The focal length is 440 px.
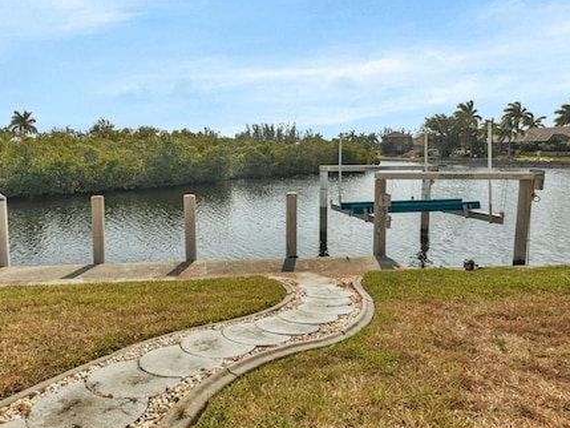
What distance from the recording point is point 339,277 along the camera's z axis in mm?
7986

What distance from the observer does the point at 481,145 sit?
78400 millimetres

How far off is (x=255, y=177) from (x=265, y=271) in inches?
1567

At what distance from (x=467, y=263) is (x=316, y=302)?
397 centimetres

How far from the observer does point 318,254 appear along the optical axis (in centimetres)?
1365

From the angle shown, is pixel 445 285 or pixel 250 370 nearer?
pixel 250 370

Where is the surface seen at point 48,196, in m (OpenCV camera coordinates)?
(-16.96, -1.26, 29.56)

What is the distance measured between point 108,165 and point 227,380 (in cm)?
3181

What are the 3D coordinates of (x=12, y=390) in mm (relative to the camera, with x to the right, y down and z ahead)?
(-2259, 1464, 3452)

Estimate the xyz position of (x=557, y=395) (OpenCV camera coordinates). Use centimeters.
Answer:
(212, 142, 381)

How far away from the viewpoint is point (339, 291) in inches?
272

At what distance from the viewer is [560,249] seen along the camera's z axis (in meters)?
14.6

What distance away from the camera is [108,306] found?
18.7 ft

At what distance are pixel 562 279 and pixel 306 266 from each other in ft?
13.9

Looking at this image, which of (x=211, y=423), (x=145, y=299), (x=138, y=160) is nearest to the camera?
(x=211, y=423)

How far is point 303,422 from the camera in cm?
320

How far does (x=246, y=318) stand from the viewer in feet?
17.9

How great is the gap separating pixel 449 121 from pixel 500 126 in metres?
8.27

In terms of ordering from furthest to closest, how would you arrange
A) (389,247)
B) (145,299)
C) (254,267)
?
(389,247), (254,267), (145,299)

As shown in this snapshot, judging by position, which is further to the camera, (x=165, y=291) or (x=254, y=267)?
(x=254, y=267)

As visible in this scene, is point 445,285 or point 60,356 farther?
point 445,285

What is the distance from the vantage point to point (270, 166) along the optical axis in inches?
1932

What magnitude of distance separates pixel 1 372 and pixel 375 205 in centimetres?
824
